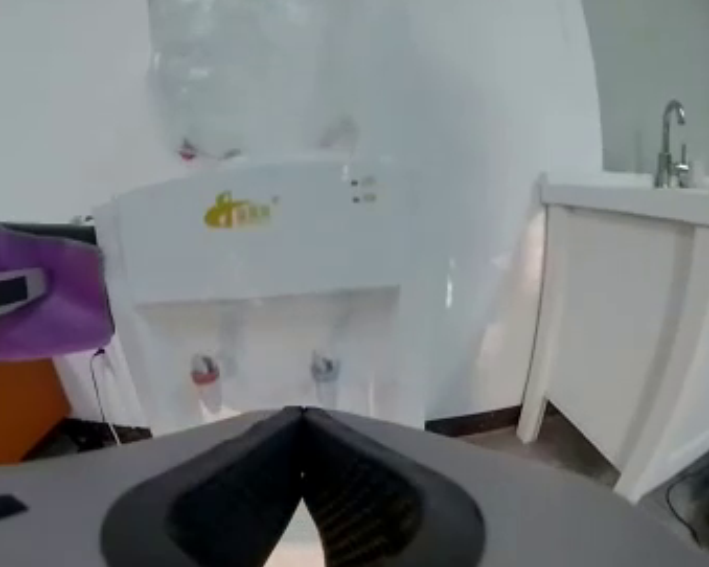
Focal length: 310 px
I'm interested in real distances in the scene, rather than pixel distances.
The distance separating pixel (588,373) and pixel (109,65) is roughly 142.4 cm.
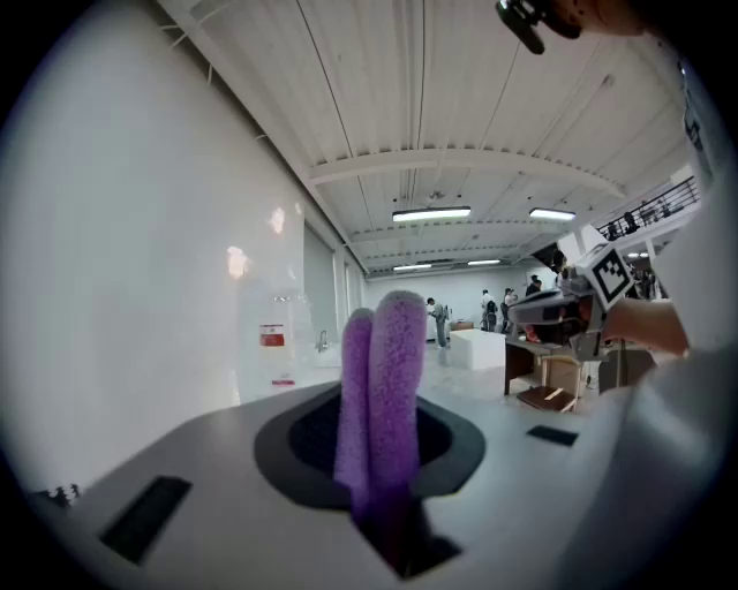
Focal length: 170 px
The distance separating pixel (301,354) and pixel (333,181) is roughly 203.3 cm.
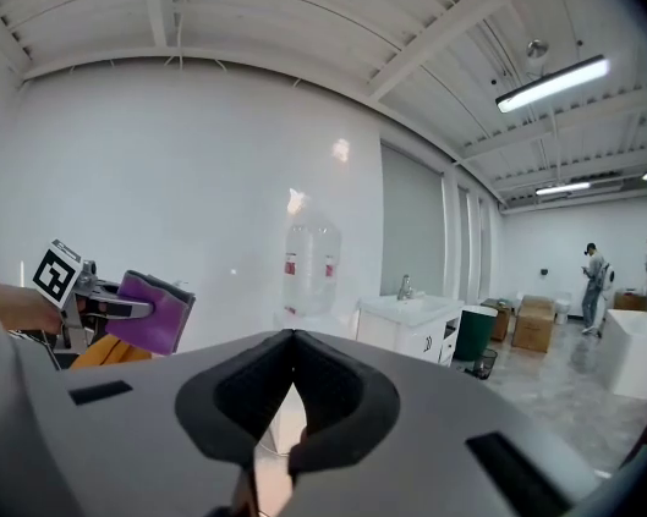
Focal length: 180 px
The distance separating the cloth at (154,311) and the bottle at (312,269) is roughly 65.3 cm.
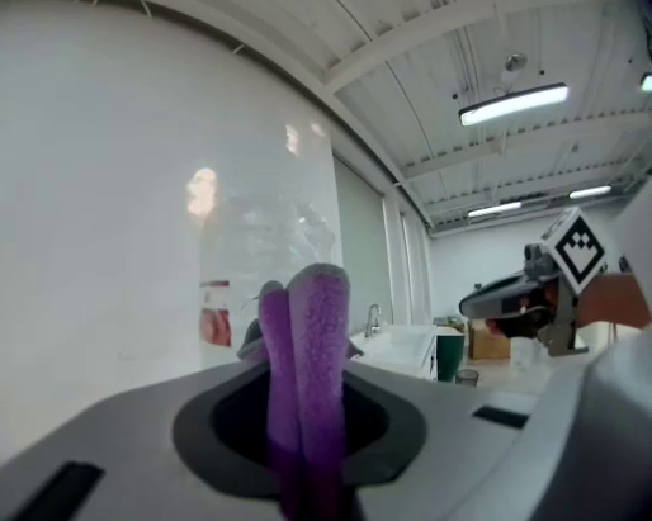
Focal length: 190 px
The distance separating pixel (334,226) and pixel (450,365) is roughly 178.0 cm.
